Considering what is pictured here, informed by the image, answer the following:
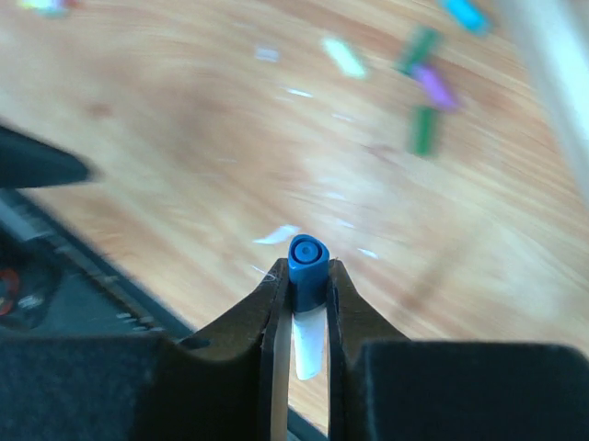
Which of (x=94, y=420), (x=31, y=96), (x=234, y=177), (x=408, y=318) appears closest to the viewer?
(x=94, y=420)

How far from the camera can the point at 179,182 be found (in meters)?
0.342

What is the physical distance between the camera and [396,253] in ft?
0.872

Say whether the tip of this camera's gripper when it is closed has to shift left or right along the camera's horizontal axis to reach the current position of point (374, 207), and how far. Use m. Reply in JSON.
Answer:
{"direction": "right", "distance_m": 0.049}

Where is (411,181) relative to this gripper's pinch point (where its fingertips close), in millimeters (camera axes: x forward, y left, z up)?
(110, -72, 45)

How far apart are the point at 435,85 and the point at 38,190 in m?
0.395

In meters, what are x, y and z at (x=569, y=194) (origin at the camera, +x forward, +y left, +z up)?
(0.219, -0.162, 0.015)

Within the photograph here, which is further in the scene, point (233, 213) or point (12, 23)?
point (12, 23)

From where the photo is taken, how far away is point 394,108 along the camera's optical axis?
0.261 metres

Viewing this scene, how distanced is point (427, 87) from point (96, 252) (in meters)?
0.332

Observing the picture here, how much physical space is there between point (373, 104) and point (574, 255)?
0.158m

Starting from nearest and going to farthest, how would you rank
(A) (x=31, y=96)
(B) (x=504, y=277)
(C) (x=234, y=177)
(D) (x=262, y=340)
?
(D) (x=262, y=340), (B) (x=504, y=277), (C) (x=234, y=177), (A) (x=31, y=96)

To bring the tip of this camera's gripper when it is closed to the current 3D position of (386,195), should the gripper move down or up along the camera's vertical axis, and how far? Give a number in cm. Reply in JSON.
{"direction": "up", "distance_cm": 3.6}

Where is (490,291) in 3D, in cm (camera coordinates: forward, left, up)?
(24.1, -12.4, -4.5)

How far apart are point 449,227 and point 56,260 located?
1.224ft

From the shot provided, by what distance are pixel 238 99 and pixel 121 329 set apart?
237 mm

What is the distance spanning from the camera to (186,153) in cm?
33.8

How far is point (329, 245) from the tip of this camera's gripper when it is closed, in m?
0.139

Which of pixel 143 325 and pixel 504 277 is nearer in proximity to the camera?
pixel 504 277

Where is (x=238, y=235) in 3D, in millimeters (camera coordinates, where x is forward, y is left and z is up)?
(320, 43, -12)

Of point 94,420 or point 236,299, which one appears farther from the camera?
point 236,299

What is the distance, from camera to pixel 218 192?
12.82 inches

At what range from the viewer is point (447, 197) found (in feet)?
0.818

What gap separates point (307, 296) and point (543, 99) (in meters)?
0.198

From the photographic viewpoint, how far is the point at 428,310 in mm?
258

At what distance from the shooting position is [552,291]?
0.226 metres

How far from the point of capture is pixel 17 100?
1.400ft
